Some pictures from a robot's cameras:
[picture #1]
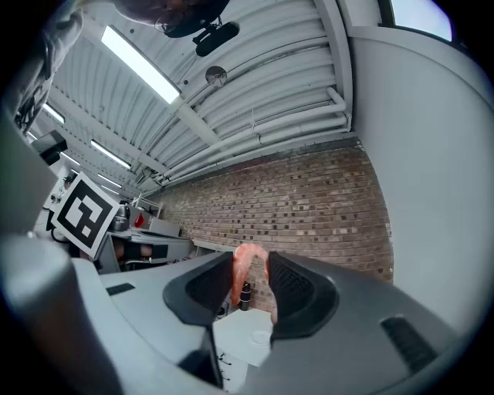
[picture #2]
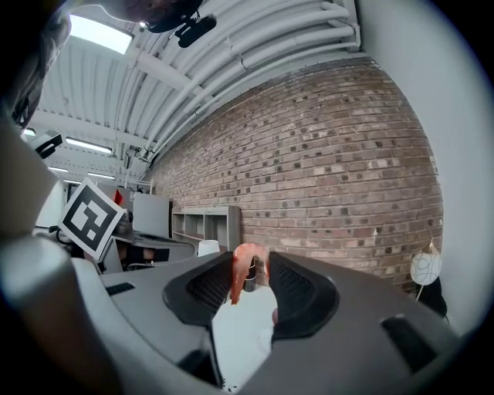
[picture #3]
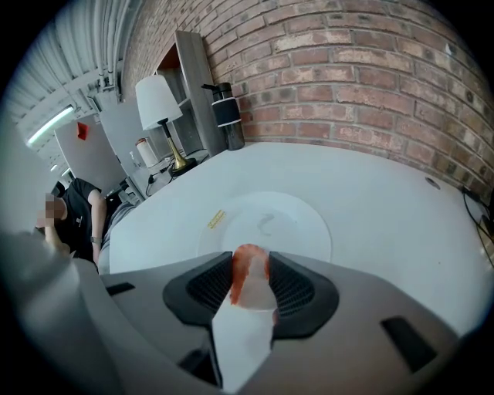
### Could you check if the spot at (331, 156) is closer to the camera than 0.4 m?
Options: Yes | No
Yes

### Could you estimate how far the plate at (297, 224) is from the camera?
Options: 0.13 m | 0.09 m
0.13 m

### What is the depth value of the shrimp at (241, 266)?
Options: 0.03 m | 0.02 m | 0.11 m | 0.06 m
0.11 m

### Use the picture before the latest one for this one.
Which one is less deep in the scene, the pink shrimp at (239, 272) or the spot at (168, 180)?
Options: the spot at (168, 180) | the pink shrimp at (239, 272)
the pink shrimp at (239, 272)

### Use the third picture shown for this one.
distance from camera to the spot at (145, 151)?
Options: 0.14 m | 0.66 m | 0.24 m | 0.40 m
0.66 m

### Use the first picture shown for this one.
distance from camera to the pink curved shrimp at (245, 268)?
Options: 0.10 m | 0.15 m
0.10 m

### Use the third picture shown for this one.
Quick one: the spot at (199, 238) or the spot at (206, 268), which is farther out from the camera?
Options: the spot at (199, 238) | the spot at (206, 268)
the spot at (199, 238)

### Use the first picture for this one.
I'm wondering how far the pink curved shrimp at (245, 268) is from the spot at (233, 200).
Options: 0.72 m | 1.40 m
1.40 m

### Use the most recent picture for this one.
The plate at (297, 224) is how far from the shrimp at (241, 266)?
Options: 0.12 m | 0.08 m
0.08 m

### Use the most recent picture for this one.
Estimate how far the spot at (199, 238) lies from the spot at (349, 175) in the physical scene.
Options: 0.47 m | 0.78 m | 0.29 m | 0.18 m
0.29 m

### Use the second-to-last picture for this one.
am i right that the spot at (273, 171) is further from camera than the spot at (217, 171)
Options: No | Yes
No

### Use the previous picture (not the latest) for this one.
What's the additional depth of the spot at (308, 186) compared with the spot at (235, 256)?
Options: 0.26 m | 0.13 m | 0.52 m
0.52 m

